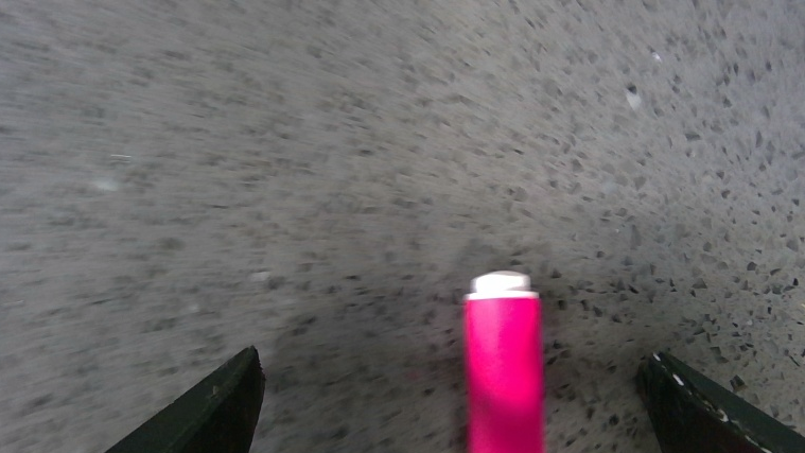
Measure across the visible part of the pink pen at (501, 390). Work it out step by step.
Real size ≈ 1.6 cm
Edge pixels: (467, 391), (543, 389)
Size in the image = √((543 − 467)² + (391 − 389)²) = 76 px
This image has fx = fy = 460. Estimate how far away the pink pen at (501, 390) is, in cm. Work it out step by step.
Distance from the camera = focal length × real size / size in the image = 460 × 1.6 / 76 = 9.7 cm
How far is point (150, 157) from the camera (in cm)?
12.0
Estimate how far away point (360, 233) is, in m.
0.11
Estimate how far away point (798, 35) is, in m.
0.12
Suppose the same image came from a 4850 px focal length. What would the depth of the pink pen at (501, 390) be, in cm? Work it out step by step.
Distance from the camera = focal length × real size / size in the image = 4850 × 1.6 / 76 = 102.1 cm
